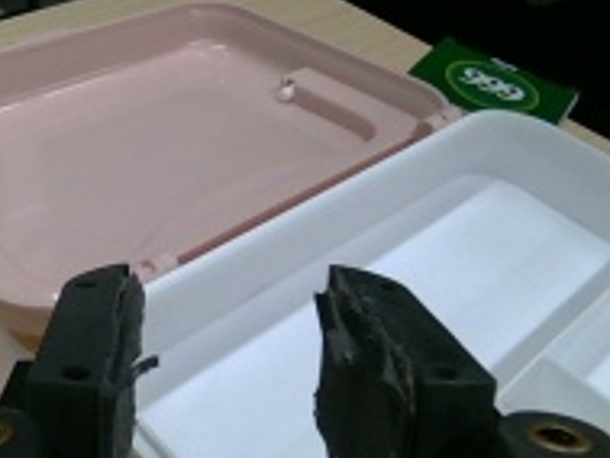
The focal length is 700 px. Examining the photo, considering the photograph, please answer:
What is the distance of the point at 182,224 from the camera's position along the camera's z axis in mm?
241

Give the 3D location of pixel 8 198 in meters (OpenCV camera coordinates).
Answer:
(-0.110, -0.012, 0.249)

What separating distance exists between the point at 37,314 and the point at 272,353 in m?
0.070

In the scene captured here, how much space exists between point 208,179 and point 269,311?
0.269ft

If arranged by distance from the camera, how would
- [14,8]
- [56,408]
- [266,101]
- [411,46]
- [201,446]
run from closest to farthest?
[56,408] < [201,446] < [266,101] < [411,46] < [14,8]

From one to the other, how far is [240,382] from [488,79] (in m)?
0.302

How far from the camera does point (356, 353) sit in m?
0.094

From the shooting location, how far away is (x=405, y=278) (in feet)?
0.816

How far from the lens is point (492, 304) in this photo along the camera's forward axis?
250 millimetres

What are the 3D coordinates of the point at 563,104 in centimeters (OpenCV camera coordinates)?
(14.4, -6.9, 44.2)

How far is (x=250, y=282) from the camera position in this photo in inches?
8.44

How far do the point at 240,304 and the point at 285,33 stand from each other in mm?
186

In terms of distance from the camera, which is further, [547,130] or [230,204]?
[547,130]

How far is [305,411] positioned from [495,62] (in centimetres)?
32.5

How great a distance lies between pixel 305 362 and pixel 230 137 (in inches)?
5.23

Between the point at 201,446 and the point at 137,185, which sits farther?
the point at 137,185

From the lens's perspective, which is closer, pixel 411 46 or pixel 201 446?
pixel 201 446

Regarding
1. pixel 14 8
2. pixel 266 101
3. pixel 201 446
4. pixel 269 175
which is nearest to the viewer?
pixel 201 446

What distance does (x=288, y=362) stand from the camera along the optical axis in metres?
0.208

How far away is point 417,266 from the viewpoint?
255 mm

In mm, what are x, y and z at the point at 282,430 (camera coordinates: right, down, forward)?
(-6, 55, 189)

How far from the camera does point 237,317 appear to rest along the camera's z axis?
8.33 inches

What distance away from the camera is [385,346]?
8.7 centimetres
